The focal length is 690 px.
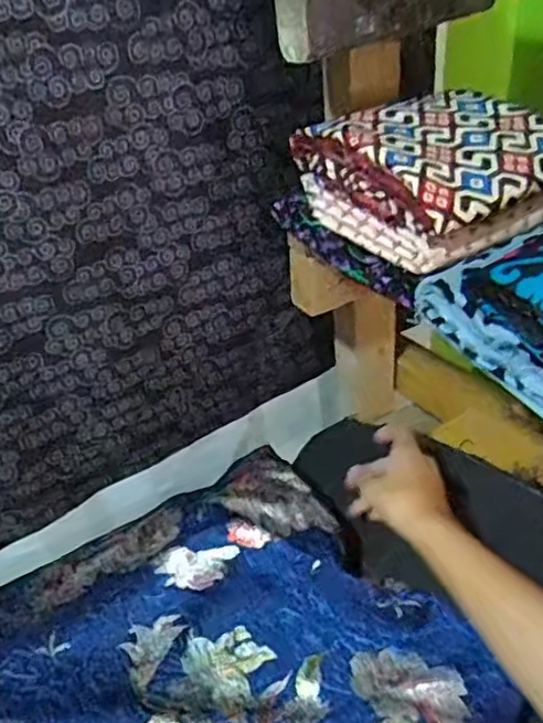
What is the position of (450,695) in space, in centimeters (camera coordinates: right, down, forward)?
(11.7, 21.7, 43.5)

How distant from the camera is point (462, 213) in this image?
0.464 meters

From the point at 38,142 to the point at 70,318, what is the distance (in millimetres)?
150

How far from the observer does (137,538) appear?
55.4 centimetres

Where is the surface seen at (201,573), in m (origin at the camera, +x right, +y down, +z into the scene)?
(-0.052, 0.159, 0.503)

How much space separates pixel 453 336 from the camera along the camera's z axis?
44.4cm

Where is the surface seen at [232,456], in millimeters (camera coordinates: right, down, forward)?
(-47, 114, 815)

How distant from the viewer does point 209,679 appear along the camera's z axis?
438 mm

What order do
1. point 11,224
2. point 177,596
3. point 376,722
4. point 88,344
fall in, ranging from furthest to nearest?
point 88,344 > point 11,224 > point 177,596 > point 376,722

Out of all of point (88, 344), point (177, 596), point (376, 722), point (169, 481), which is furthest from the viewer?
point (169, 481)

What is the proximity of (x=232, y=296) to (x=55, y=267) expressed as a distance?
19.3 centimetres

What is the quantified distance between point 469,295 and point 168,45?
320 mm

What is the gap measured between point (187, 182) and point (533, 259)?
1.101 feet

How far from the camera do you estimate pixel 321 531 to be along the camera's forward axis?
0.551m

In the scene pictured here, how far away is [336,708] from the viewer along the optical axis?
1.363ft

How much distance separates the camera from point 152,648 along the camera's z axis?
1.513ft

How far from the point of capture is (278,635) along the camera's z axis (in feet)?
1.513

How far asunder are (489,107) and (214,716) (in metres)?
0.490

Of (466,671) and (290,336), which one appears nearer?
(466,671)

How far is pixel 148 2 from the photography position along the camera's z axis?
1.767ft

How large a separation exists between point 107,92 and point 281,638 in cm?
43.3

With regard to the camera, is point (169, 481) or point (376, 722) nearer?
point (376, 722)

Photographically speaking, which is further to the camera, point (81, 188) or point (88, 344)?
point (88, 344)
